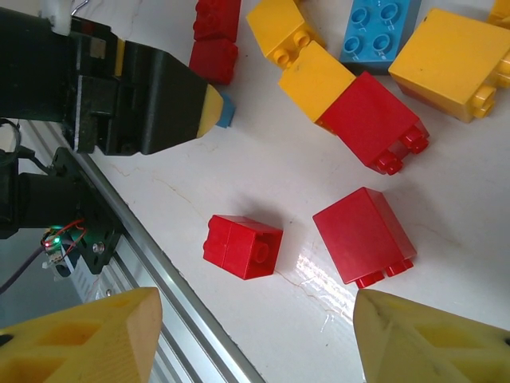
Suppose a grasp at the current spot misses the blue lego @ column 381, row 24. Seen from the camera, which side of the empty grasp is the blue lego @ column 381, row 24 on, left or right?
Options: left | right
right
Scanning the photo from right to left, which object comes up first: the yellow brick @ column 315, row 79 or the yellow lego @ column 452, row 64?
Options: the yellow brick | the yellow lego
the yellow lego
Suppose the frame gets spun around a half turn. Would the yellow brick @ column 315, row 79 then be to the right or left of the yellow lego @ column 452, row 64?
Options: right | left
right
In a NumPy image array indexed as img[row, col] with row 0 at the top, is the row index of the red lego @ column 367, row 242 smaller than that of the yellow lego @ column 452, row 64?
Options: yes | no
no
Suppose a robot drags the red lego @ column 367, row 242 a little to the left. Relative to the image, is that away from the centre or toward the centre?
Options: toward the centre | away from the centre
toward the centre
